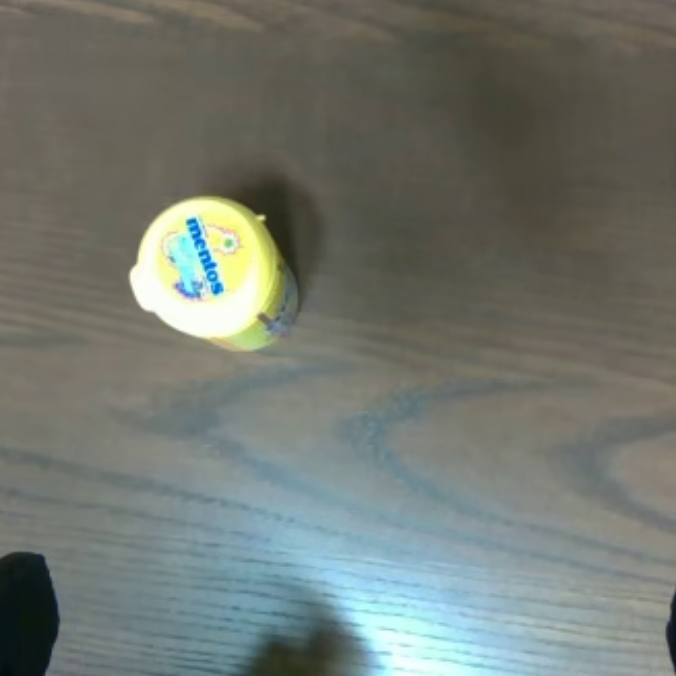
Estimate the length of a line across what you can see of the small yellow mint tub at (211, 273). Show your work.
True span ≈ 5.3 cm
Edge pixels: (191, 333), (251, 213)
Span in pixels = √((251 - 191)² + (333 - 213)²) = 134 px
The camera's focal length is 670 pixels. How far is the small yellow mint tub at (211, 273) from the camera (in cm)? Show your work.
Depth = focal length × true span / span in pixels = 670 × 5.3 / 134 = 26.5 cm
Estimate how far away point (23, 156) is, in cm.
36.7
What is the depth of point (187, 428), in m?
0.349
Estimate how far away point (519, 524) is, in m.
0.338
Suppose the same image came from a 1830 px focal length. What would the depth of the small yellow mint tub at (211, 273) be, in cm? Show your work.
Depth = focal length × true span / span in pixels = 1830 × 5.3 / 134 = 72.4 cm
